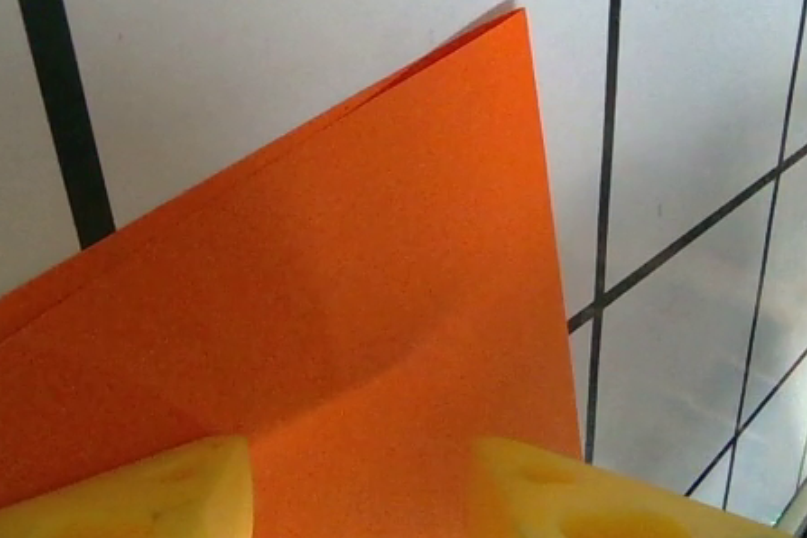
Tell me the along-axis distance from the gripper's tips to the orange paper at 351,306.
0.6 inches
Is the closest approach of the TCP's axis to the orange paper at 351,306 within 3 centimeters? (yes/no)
yes
